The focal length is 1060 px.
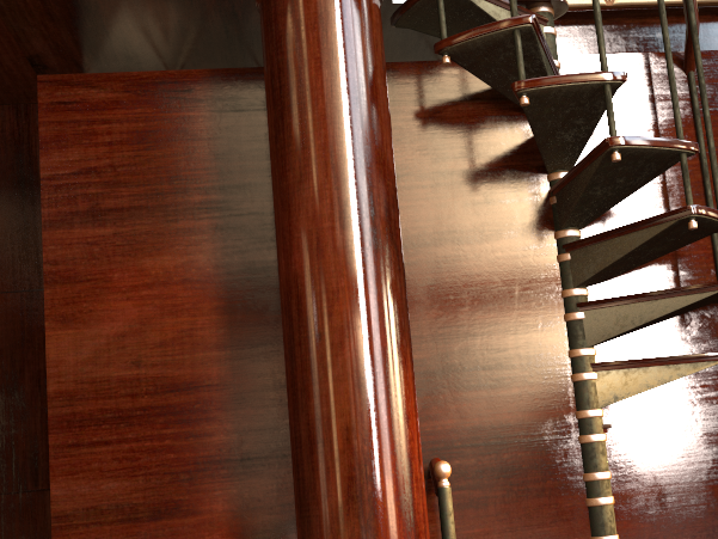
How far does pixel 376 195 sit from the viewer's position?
8.36 ft

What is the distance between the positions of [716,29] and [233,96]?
1.90 m

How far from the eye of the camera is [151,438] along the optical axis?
2751 mm

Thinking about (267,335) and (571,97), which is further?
(267,335)

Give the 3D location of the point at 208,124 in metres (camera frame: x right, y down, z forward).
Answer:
(-0.41, -0.39, 2.93)

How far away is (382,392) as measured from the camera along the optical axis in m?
2.43

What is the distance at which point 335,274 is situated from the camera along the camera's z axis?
8.12ft

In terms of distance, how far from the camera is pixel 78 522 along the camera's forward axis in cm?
270

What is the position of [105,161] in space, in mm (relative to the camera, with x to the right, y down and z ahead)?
(-669, -285, 2896)

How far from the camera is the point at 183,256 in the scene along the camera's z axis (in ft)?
9.37

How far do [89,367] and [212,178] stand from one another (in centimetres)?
59

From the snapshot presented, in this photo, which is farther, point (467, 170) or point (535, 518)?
point (467, 170)

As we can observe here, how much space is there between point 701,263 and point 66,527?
1.83 meters

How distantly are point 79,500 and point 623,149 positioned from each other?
1606 mm

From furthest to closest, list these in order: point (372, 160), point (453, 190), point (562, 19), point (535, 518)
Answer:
1. point (562, 19)
2. point (453, 190)
3. point (535, 518)
4. point (372, 160)

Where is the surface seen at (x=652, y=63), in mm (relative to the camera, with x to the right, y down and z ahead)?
(859, -602, 3052)

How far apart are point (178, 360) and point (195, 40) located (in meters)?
0.95

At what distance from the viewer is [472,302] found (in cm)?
287

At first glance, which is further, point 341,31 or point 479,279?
point 479,279

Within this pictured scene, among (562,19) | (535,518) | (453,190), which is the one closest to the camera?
(535,518)

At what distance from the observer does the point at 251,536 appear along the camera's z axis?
2.71 m

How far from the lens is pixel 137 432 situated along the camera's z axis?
2.75 m

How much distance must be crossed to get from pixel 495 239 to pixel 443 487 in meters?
0.72
